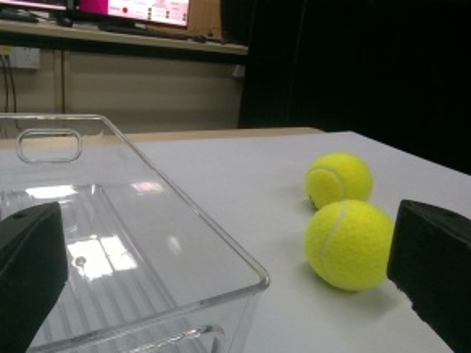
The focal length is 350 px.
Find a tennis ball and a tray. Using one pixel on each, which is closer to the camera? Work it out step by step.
Tennis ball: at (349, 229), depth ≈ 23.7 cm
Tray: at (145, 326), depth ≈ 12.3 cm
Compare the depths: 12.3 < 23.7
Answer: tray
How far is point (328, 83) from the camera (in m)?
1.248
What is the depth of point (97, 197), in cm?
33.8
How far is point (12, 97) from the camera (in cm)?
136.1
